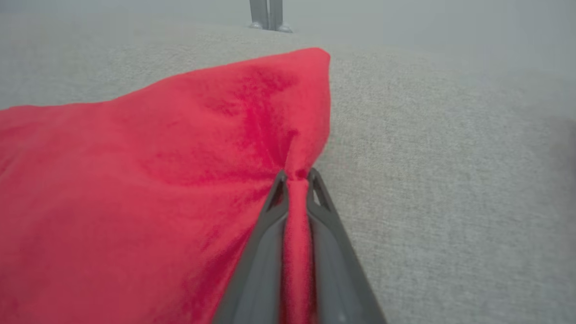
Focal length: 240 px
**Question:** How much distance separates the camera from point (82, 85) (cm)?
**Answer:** 20.5 centimetres.

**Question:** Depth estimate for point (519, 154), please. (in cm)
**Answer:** 17.3 centimetres.

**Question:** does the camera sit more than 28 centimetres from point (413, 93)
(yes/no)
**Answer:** No.

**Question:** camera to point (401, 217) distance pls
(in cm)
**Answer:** 14.1 centimetres.

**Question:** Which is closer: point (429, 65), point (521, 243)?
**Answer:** Point (521, 243).

